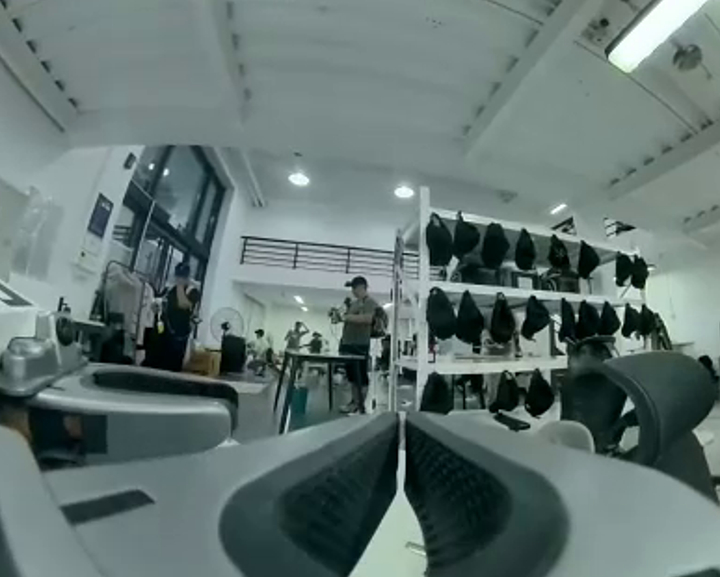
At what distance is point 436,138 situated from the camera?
2.228m

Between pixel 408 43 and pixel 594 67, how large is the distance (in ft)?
4.257

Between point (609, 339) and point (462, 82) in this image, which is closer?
point (609, 339)

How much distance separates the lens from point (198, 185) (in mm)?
5273

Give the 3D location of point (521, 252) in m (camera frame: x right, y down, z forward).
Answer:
(0.941, -0.206, 1.461)

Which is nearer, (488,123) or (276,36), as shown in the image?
(276,36)

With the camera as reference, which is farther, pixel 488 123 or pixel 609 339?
pixel 488 123

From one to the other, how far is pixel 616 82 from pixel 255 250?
6.562 meters

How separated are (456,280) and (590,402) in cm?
101.5

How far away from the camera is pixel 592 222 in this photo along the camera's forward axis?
2390 millimetres

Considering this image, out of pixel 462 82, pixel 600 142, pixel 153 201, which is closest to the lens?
pixel 462 82

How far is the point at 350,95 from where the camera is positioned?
6.167 feet

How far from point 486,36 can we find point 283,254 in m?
5.588

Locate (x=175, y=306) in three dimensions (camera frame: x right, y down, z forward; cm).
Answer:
(-200.1, 20.9, 284.8)

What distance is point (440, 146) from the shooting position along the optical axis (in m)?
2.247

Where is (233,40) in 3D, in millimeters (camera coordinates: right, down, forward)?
(-891, -1592, 1406)

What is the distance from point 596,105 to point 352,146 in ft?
6.671

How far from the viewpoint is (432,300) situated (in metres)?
1.327

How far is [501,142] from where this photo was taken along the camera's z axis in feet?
7.026

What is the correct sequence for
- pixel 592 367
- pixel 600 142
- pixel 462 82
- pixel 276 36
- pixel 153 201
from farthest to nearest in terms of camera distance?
pixel 153 201
pixel 600 142
pixel 462 82
pixel 276 36
pixel 592 367

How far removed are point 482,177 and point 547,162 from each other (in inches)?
30.42

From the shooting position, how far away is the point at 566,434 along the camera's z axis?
0.927 metres

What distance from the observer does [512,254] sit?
5.378 ft
